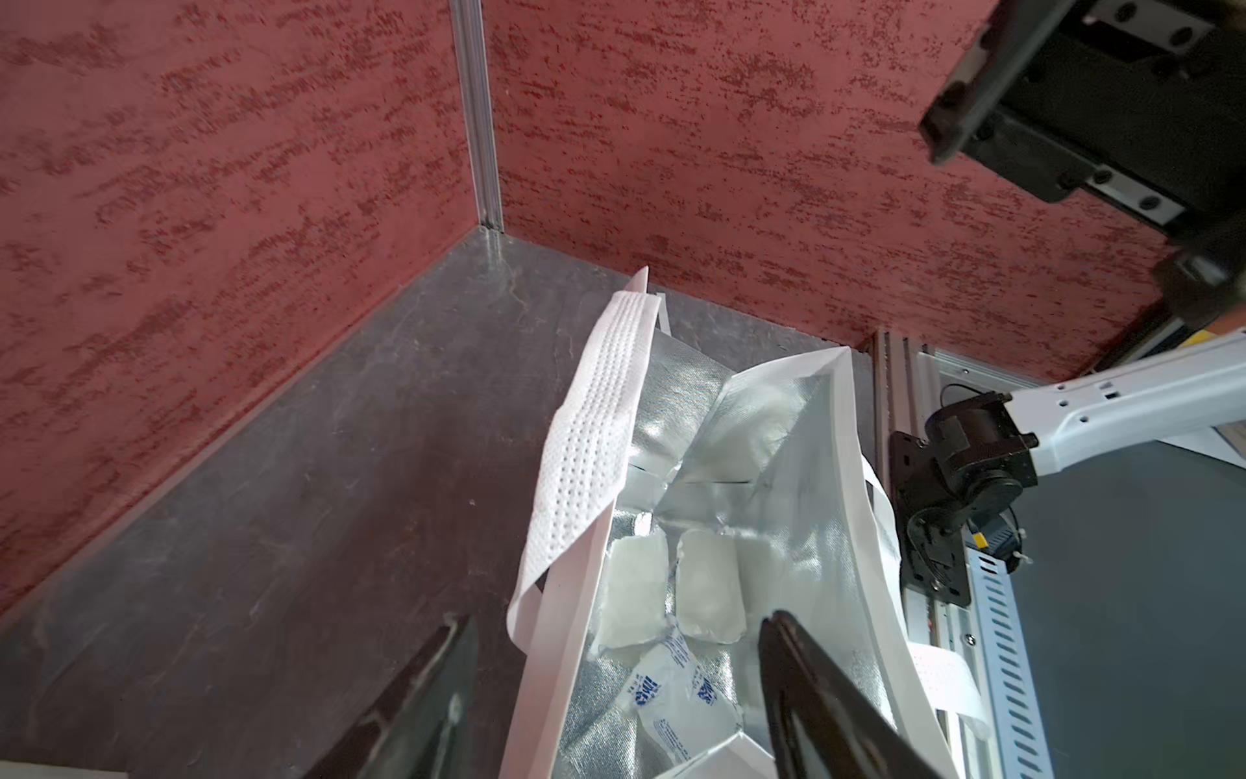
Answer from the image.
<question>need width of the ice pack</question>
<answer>Around 0.060 m</answer>
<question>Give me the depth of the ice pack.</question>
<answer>Around 0.404 m</answer>
